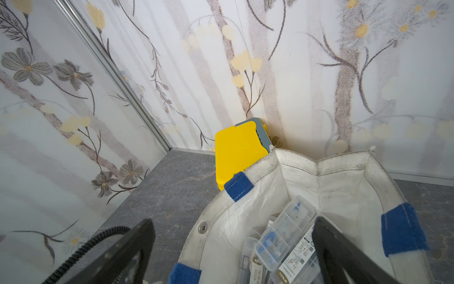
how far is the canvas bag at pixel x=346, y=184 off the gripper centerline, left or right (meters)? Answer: 0.167 m right
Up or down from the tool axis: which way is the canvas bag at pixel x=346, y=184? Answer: Down
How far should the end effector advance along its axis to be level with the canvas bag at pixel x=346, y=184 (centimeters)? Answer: Around 11.9 cm
